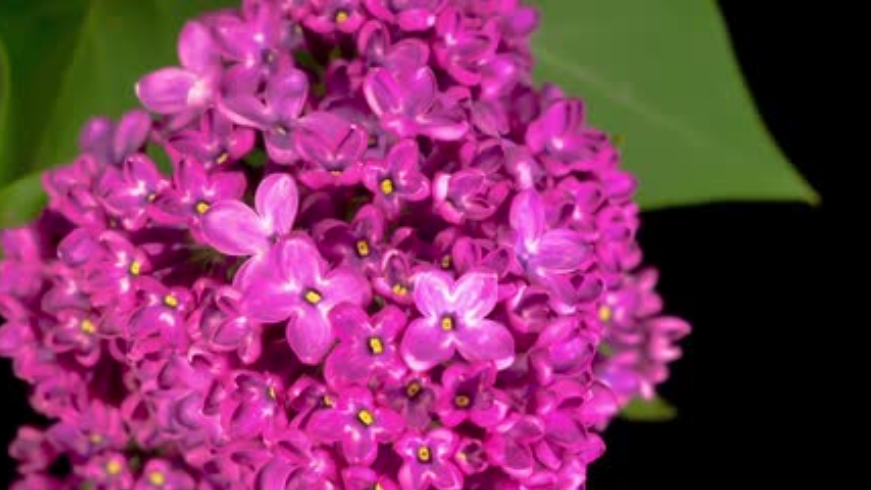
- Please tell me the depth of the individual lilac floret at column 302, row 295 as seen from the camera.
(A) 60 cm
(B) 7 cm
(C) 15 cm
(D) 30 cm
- (D) 30 cm
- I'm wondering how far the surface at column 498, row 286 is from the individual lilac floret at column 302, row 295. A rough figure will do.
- 3 cm
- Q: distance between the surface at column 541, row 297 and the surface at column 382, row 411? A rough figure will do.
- 3 cm
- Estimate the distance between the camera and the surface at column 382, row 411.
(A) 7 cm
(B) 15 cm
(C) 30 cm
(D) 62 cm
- (C) 30 cm
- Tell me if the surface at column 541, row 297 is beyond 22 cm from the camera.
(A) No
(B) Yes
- (B) Yes
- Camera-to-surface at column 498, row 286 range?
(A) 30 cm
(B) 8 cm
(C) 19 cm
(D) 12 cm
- (A) 30 cm
